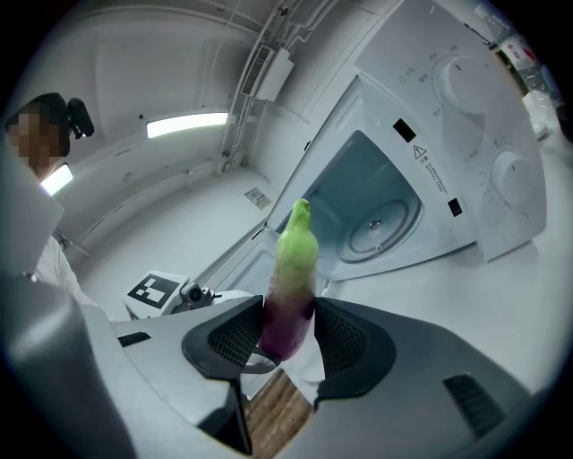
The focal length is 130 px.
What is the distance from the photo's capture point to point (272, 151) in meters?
2.967

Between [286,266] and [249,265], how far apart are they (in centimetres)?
24.5

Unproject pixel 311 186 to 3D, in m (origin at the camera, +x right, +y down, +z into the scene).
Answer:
(0.036, -0.068, 0.201)

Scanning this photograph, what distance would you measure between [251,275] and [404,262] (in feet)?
1.009

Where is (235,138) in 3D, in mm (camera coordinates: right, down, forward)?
(-1096, -1941, 2442)

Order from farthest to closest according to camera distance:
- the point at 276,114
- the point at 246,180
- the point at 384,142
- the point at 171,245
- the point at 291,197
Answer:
the point at 246,180, the point at 276,114, the point at 171,245, the point at 291,197, the point at 384,142

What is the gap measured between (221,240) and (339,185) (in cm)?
229.1

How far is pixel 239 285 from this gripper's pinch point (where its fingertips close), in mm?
214

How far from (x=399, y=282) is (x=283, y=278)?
22.9cm

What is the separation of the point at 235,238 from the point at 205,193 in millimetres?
1177

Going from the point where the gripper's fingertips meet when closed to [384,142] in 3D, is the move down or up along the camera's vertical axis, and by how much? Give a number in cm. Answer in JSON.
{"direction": "up", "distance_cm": 14.4}

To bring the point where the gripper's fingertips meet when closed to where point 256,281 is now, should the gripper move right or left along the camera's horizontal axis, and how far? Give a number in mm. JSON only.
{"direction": "left", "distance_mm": 66}

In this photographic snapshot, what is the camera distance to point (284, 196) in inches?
9.55

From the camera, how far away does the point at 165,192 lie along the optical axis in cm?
197.6

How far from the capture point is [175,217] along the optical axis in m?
1.991

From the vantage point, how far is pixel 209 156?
2407mm

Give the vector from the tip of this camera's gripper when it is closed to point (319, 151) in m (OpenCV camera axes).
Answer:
(0.047, -0.153, 0.048)

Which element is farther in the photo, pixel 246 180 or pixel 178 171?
pixel 246 180

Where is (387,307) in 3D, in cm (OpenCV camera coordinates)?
(16.2, 12.7, 17.2)

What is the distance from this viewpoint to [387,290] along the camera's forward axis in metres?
0.197

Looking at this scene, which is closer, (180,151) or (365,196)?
(365,196)

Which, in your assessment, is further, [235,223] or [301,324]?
[235,223]

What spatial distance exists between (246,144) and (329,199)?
3.404m

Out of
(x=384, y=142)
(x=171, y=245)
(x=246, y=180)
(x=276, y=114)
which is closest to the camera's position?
(x=384, y=142)

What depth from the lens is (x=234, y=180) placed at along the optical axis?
9.777 ft

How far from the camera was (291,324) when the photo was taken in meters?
0.088

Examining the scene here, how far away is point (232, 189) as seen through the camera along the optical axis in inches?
112.13
